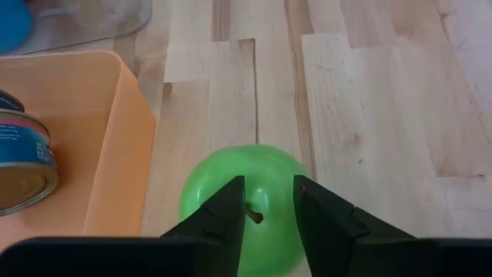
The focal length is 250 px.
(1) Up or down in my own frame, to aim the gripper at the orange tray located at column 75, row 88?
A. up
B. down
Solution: A
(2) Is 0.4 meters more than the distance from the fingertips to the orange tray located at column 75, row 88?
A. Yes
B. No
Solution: A
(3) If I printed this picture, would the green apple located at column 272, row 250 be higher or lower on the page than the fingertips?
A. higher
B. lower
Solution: B
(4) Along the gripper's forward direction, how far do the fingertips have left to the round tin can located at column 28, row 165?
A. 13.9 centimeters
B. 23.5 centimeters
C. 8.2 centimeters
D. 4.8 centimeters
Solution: D
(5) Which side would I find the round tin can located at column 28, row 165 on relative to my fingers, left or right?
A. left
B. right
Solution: A
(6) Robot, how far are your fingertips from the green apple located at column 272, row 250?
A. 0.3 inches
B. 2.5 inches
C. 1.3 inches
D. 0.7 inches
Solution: C
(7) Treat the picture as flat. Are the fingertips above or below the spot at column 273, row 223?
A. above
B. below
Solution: A
